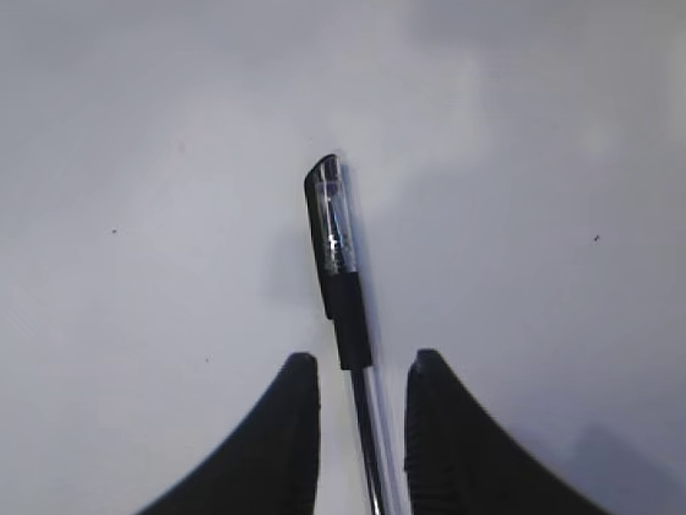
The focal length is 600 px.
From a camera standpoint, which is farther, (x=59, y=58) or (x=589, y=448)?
(x=59, y=58)

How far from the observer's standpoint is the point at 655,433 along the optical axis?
181 millimetres

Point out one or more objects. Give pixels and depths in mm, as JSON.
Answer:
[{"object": "pen", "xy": [343, 303], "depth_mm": 190}]

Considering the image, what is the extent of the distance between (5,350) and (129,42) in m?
0.115

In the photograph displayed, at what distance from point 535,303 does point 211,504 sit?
5.55 inches

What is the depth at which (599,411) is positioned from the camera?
0.602 ft

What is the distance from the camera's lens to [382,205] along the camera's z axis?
19.8 centimetres

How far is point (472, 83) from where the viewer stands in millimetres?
198

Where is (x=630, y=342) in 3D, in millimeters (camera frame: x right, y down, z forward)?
(89, 26, 184)

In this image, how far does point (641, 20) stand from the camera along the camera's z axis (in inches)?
7.60

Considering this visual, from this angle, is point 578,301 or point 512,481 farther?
point 578,301

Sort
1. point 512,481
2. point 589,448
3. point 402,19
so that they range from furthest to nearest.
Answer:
point 402,19, point 589,448, point 512,481

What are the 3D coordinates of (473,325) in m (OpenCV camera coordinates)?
(0.042, 0.022, 0.191)

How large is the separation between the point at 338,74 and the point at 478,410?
14.2cm

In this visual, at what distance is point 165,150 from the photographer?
209 millimetres

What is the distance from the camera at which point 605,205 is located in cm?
18.9

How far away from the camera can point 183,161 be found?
8.20 inches

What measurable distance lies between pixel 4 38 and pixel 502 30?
17.8 cm
